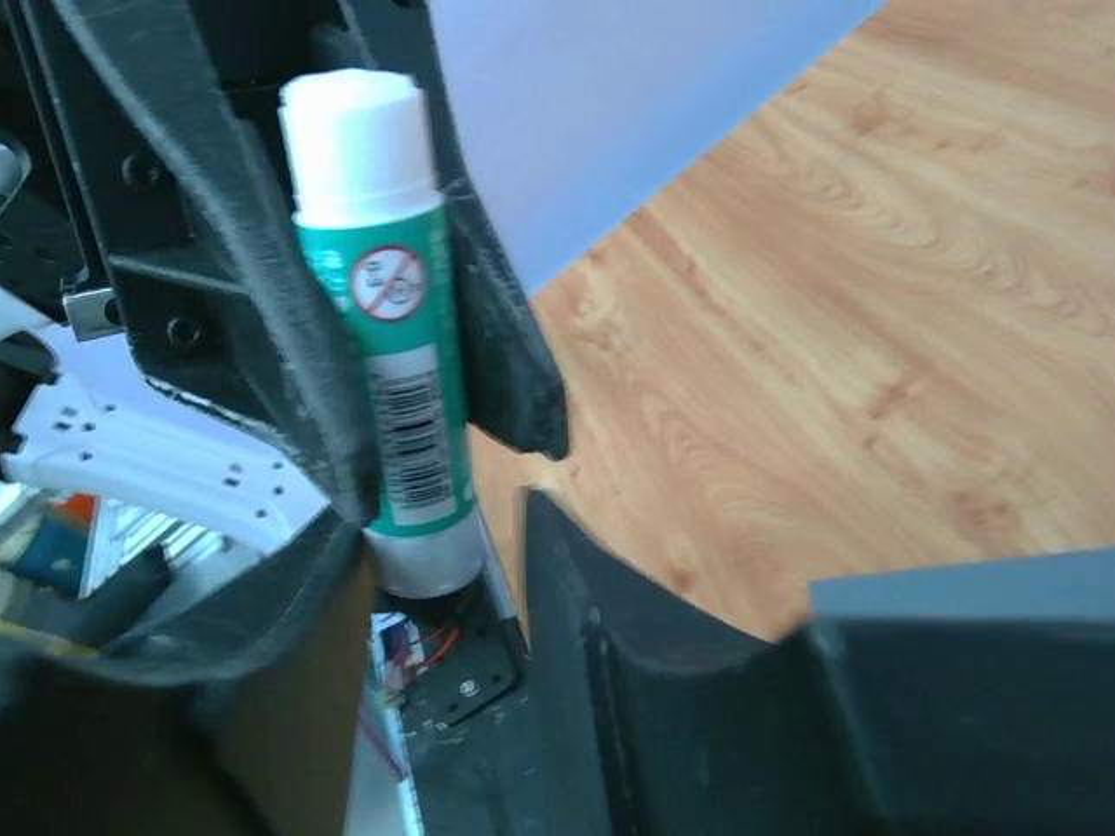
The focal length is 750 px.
the small white cap near (352, 114) distance from lens: 8.5 centimetres
the small white cap near (352, 114) width (real): 1.7 centimetres
